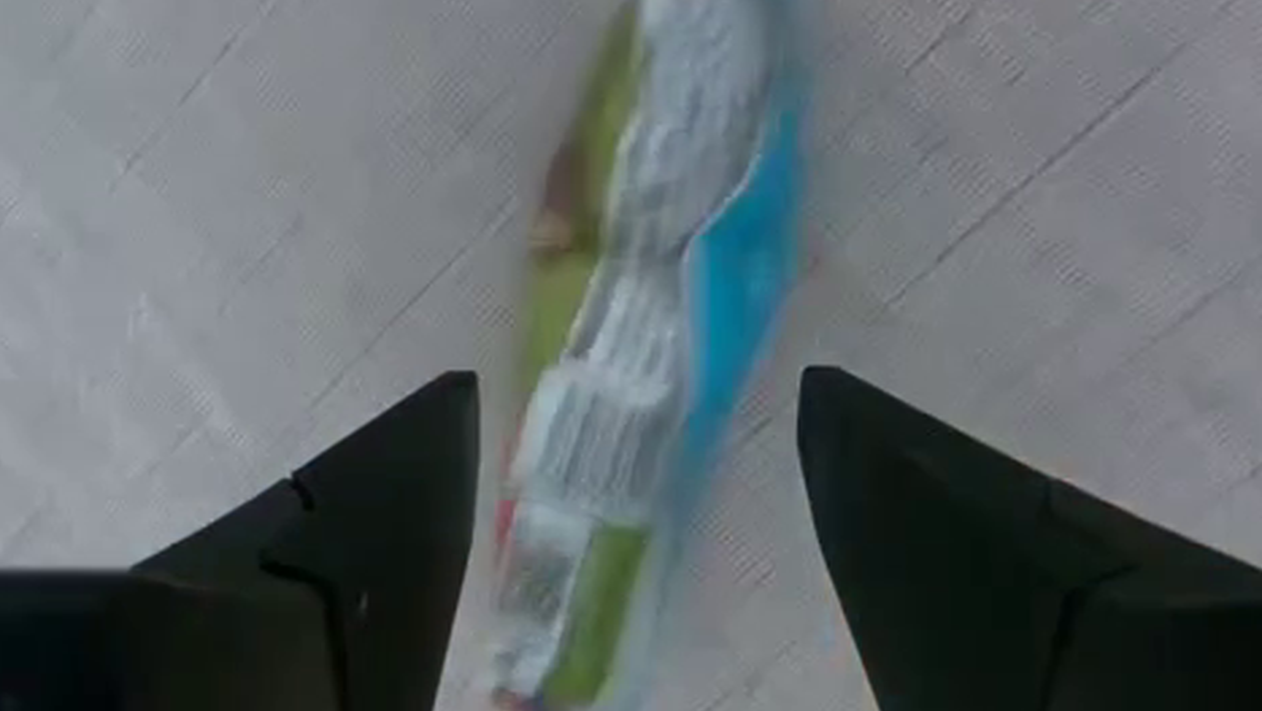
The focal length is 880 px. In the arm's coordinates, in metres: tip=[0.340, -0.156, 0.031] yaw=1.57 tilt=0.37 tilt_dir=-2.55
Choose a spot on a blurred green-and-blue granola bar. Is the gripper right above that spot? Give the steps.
Blurred green-and-blue granola bar: at (647, 350)
Spot straight below the gripper: (663, 383)
Offset right in the image ~ -0.003 m
Offset up in the image ~ 0.005 m
Image right, in the arm's axes = (cos(yaw), sin(yaw)) = (cos(1.57), sin(1.57)) = (0.001, 1.000)
Image up, in the arm's axes = (-sin(yaw), cos(yaw)) = (-1.000, 0.001)
Move = offset right * image right + offset up * image up = -0.003 * (0.001, 1.000) + 0.005 * (-1.000, 0.001) = (-0.005, -0.003) m
Target = tip + move = (0.340, -0.156) + (-0.005, -0.003) = (0.335, -0.159) m
Length of the move = sqrt((-0.005)**2 + (-0.003)**2) = 0.006 m
Lined up (within 0.02 m)? 0.006 < 0.02, so yes
